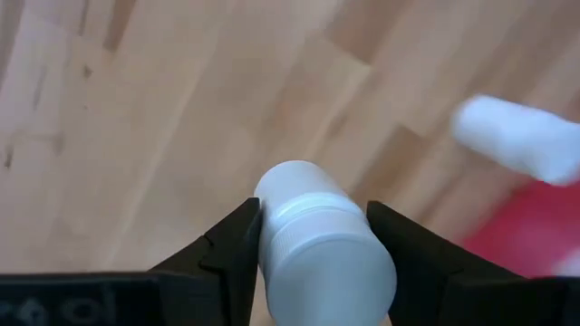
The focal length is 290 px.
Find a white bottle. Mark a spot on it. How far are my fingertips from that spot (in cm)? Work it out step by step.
Where the fingertips would meet: pixel (319, 217), depth ≈ 11.0 cm
White bottle: pixel (520, 135), depth ≈ 17.2 cm
Ahead = object depth - fingertip depth = 17.2 - 11.0 = 6.2 cm
Right of the fingertips ≈ 12.5 cm
Down from the fingertips ≈ -3.7 cm
Distance = √(ahead² + right² + down²) = √(6.2² + 12.5² + (-3.7)²) = 14.4 cm
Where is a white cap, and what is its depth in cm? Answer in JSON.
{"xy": [327, 266], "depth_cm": 7.2}
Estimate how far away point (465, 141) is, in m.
0.22
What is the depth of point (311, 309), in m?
0.07
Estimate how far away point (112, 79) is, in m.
0.16
